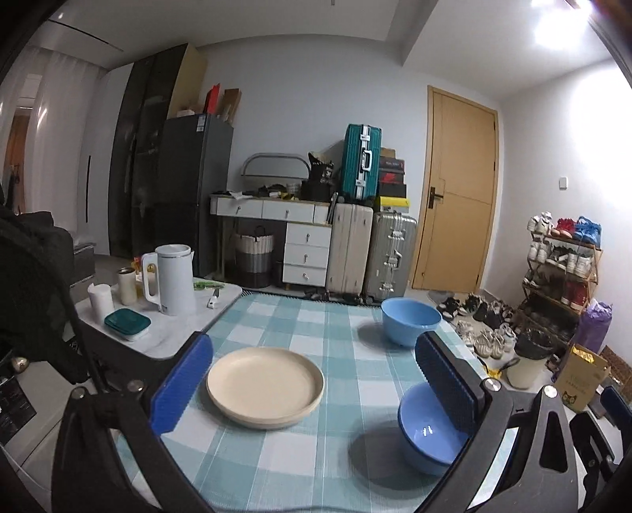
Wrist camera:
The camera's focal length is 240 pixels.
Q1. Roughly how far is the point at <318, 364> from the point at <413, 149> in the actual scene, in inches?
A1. 91.8in

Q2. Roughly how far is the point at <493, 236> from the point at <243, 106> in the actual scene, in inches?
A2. 122.4in

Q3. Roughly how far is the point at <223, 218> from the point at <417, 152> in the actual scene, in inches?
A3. 78.5in

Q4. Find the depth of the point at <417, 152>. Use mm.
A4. 2106mm

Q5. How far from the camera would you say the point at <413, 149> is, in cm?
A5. 210.3cm

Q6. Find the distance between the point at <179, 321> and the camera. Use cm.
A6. 68.3cm

